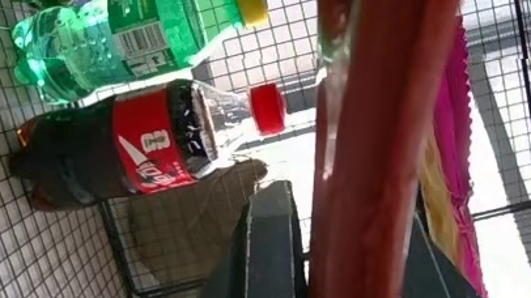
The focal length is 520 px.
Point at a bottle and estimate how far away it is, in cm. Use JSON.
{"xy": [152, 141], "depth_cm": 27.1}
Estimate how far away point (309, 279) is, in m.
0.07
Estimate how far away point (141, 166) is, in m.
0.28
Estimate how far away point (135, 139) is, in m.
0.27
